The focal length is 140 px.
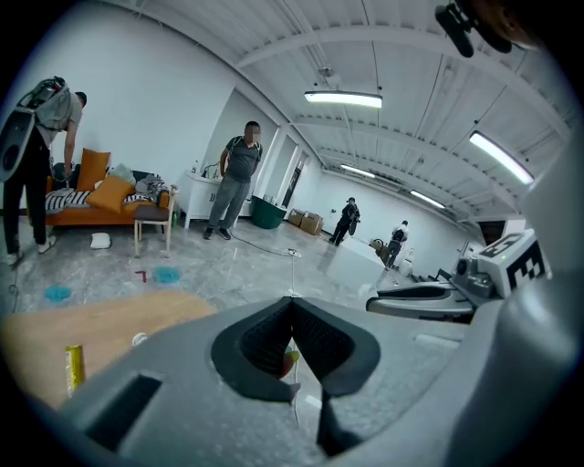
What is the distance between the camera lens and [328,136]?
3.36 metres

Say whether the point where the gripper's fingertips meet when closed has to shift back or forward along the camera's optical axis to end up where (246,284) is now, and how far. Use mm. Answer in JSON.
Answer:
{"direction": "forward", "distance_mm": 1188}

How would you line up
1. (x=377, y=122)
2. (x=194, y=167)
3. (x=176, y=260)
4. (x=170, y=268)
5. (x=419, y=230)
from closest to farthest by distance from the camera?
(x=170, y=268) → (x=176, y=260) → (x=194, y=167) → (x=377, y=122) → (x=419, y=230)

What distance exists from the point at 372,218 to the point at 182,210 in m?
5.63

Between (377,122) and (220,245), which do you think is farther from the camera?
(377,122)

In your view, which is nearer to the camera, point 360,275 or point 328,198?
point 360,275

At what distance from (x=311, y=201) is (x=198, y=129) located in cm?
466.8

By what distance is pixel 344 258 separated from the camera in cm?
197.3

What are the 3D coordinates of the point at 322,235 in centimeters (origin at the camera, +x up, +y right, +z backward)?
(-21.2, 110.1, -492.9)

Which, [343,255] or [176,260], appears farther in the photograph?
[343,255]

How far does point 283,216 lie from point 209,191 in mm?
2048

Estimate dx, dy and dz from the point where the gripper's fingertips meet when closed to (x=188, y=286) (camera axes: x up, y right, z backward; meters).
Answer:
(-0.420, -0.867, -0.830)

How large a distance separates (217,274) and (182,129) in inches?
82.58

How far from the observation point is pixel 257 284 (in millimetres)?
1365

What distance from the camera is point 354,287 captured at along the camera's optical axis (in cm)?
192.0

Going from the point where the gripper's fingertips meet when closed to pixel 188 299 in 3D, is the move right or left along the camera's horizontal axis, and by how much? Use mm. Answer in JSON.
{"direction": "left", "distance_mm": 423}

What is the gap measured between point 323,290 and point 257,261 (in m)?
0.94

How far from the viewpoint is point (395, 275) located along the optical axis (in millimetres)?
3636

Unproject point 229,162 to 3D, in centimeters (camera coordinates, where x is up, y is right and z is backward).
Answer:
(89.1, -82.9, -163.3)

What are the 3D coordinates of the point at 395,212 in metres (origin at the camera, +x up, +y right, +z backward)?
(0.625, 3.802, -4.375)

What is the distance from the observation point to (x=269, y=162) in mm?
3227

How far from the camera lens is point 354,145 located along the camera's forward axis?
322.9 centimetres

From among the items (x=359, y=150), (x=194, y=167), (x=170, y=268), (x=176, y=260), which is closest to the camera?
(x=170, y=268)

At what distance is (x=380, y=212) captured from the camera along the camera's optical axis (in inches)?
181.61

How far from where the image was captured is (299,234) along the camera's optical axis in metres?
3.88

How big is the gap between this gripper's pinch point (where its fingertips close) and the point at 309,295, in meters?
1.57

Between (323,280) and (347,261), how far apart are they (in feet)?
1.49
